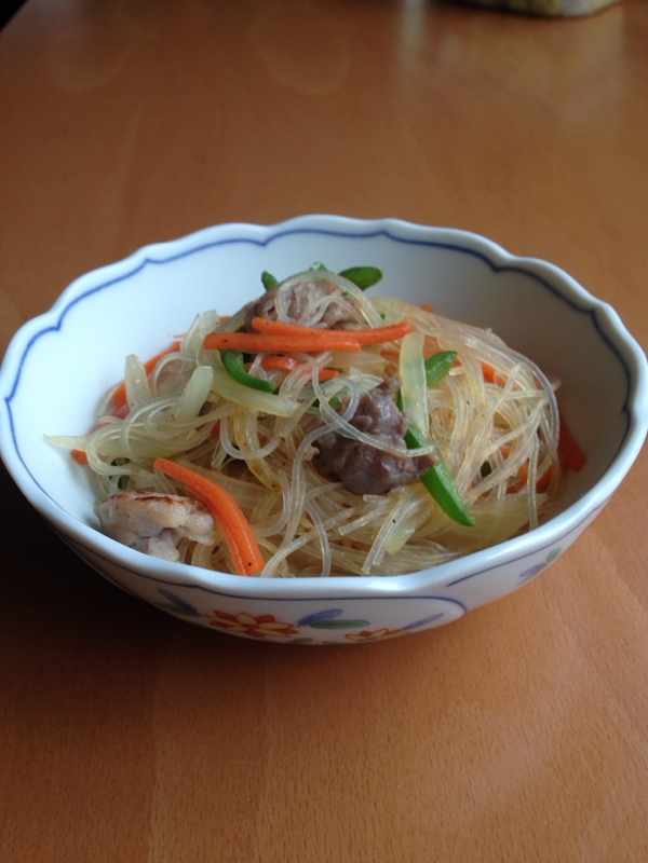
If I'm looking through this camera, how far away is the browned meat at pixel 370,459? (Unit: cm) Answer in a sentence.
It's roughly 23.7 cm from the lens.
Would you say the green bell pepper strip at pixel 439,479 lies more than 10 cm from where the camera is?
yes
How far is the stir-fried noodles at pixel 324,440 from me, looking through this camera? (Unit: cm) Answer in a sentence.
That's 24.7 cm.
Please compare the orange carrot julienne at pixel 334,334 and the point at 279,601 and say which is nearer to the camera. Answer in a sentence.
The nearer one is the point at 279,601.
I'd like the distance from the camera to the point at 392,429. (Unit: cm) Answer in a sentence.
The depth is 24.0 cm.
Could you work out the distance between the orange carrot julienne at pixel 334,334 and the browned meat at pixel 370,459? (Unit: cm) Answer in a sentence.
That's roughly 3.9 cm.
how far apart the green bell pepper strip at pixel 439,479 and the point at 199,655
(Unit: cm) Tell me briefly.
Roughly 7.4 cm in a straight line.
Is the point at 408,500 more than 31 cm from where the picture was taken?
no
